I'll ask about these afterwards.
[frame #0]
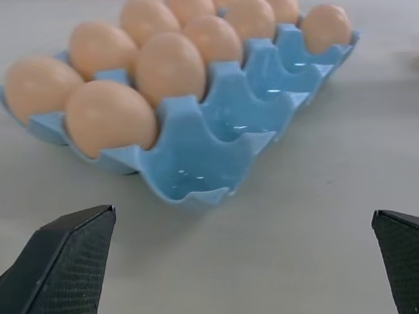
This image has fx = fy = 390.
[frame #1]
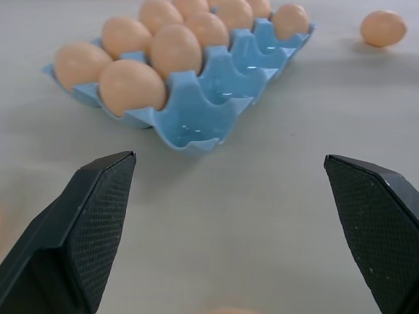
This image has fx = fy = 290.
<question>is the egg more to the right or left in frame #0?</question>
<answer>Left</answer>
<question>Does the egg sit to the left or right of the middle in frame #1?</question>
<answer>Left</answer>
